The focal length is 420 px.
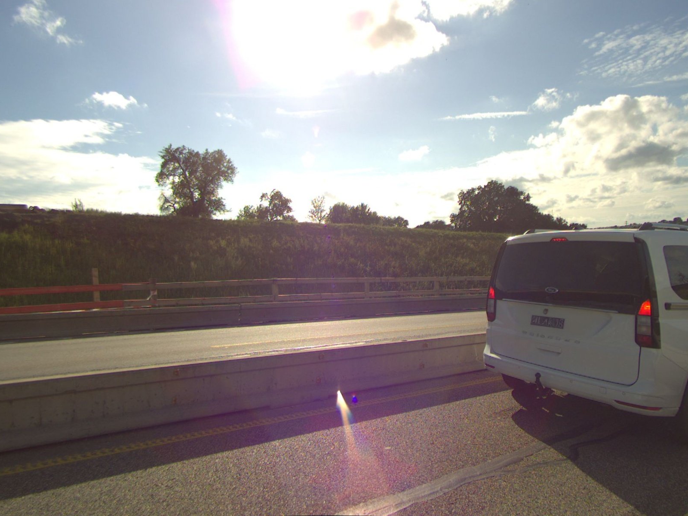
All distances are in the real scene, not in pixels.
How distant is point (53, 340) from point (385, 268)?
46783mm

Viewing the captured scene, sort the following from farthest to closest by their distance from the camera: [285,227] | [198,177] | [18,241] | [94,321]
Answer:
[198,177]
[285,227]
[18,241]
[94,321]

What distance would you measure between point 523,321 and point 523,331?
0.08m

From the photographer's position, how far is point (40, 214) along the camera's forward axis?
40744 mm

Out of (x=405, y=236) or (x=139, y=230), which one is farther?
(x=405, y=236)

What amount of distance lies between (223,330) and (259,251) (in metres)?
39.4

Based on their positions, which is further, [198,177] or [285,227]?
[198,177]

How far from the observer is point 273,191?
207 feet

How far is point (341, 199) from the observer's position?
7844cm

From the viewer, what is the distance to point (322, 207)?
75.7 m

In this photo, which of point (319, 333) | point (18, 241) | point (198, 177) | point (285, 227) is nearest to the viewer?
point (319, 333)

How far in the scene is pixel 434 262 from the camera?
5952cm

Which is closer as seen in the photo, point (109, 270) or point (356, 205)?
point (109, 270)

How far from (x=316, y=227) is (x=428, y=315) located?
46289 mm

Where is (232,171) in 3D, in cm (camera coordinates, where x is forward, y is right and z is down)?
(6426, -1697, -1263)

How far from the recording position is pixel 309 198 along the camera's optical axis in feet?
245

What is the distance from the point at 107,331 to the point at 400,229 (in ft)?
195

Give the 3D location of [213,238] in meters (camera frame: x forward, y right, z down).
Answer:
(47.07, -14.61, -2.13)

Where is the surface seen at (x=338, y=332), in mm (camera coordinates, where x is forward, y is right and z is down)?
(8754, -117, 1484)

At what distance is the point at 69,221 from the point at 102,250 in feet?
20.2

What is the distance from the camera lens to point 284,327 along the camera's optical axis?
32.2 feet

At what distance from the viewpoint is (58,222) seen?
40608 mm

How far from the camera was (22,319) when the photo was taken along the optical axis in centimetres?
875
